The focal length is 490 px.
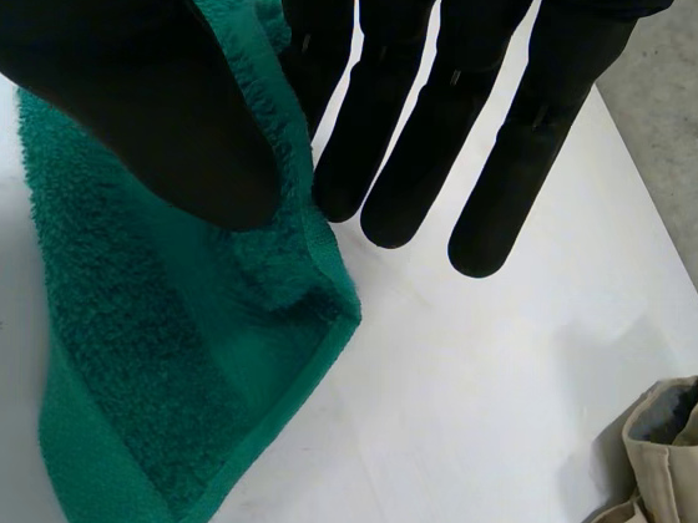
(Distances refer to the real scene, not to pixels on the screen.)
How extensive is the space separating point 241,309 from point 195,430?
0.039 meters

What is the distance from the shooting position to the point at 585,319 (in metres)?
0.348

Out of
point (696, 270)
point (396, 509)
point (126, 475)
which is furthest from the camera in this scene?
point (696, 270)

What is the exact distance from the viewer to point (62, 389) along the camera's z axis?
0.433 ft

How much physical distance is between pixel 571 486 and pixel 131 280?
0.252m

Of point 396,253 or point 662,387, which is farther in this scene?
point 662,387

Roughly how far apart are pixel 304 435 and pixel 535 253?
0.726 ft

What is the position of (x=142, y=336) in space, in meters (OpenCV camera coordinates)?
(-0.063, 0.023, 0.146)

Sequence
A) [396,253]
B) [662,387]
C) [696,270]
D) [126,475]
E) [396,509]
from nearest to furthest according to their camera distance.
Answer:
[126,475] < [396,509] < [396,253] < [662,387] < [696,270]

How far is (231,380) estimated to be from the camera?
153mm

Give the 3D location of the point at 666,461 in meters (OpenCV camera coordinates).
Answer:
(0.158, 0.100, 0.250)

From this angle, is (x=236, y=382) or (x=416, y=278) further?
(x=416, y=278)

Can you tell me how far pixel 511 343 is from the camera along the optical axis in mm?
281

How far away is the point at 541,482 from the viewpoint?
0.836 feet

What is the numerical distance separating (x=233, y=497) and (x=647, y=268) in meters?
0.464

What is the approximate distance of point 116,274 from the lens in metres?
0.148

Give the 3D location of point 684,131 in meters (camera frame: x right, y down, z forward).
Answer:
(0.370, -0.144, 0.553)

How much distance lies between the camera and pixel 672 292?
505 millimetres

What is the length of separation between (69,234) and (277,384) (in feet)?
0.259

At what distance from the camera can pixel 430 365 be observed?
0.233 meters

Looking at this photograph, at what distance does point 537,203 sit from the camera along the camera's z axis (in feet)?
1.192

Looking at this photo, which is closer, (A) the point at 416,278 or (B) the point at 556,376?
(A) the point at 416,278
